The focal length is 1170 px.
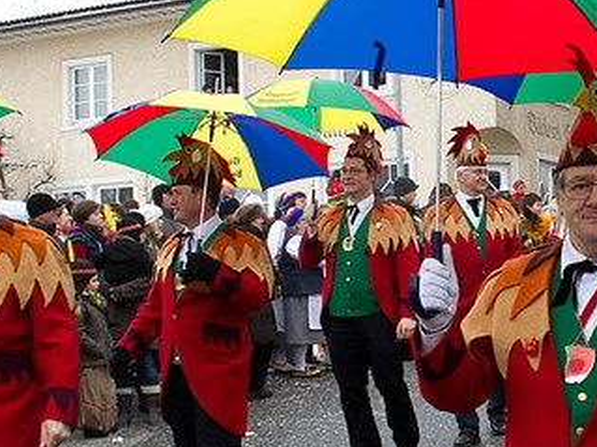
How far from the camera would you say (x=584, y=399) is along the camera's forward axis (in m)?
3.20

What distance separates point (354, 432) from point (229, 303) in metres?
1.68

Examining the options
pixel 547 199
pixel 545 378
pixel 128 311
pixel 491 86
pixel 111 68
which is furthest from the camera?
pixel 111 68

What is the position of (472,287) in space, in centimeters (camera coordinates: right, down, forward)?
(126, 46, 848)

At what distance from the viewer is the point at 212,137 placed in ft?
21.9

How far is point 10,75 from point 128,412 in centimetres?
1714

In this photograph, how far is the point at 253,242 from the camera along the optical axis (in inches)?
251

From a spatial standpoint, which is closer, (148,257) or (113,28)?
(148,257)

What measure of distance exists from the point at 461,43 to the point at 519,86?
5.32 ft

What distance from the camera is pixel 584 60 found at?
3275 millimetres

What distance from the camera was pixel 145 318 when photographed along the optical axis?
642 cm

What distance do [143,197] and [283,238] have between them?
11.9m

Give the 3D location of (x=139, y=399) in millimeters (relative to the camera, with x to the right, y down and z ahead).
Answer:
(-1469, 1626, 10932)

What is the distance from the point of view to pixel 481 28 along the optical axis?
3.98 metres

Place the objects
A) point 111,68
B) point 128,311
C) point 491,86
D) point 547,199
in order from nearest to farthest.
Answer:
point 491,86, point 128,311, point 547,199, point 111,68

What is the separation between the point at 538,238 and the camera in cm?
1338

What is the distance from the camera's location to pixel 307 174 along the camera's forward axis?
712cm

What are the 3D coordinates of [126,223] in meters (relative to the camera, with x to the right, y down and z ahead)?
(-1.54, 0.00, 10.59)

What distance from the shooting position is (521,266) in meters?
3.42

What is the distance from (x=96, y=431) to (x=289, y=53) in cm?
592

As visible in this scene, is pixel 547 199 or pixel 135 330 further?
pixel 547 199

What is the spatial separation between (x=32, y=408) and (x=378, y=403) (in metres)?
6.16

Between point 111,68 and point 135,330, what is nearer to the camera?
point 135,330
